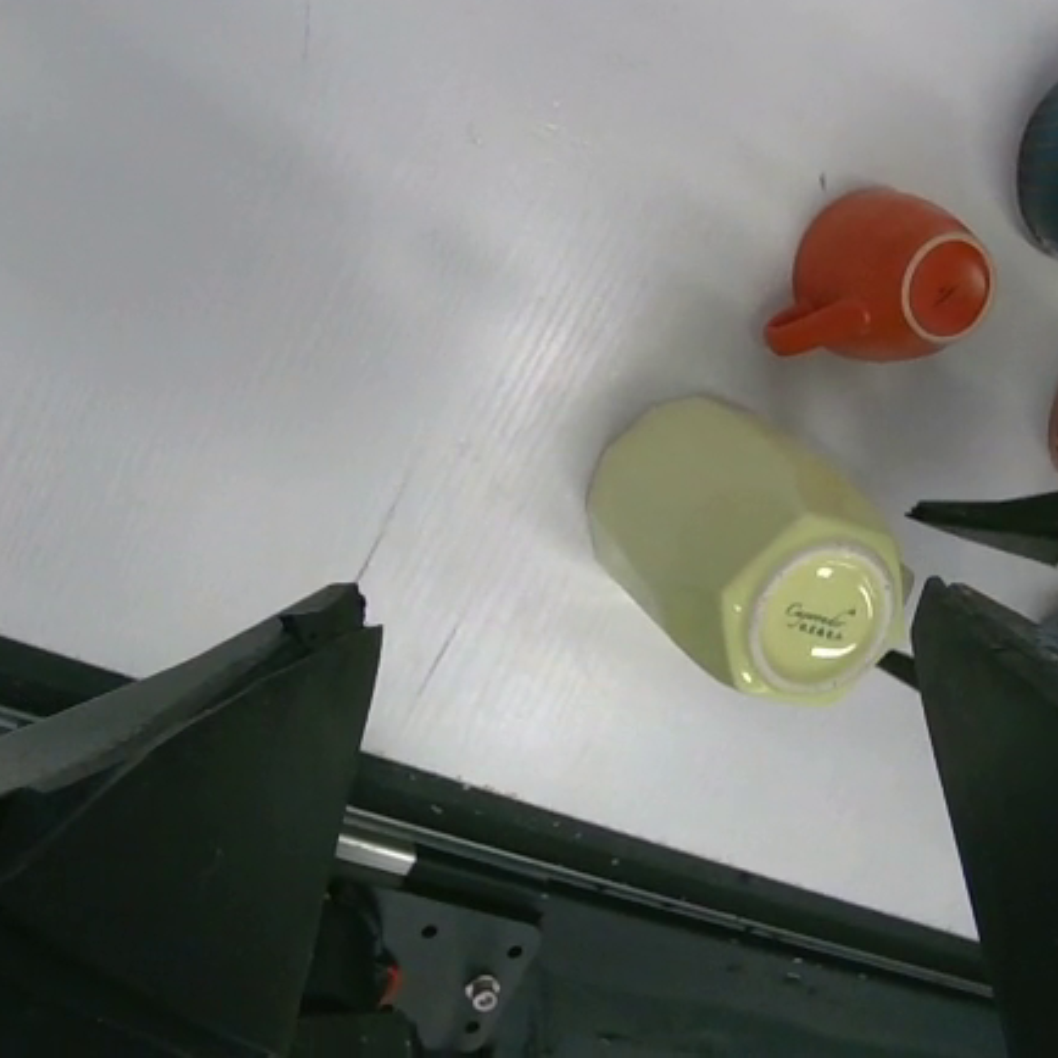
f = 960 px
Should a centred tool travel away from or towards the left side of the frame to grab the orange mug? Answer in JSON.
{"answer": "away from"}
Is it true that the orange mug is anywhere but the left half of the image? Answer in JSON.
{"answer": "yes"}
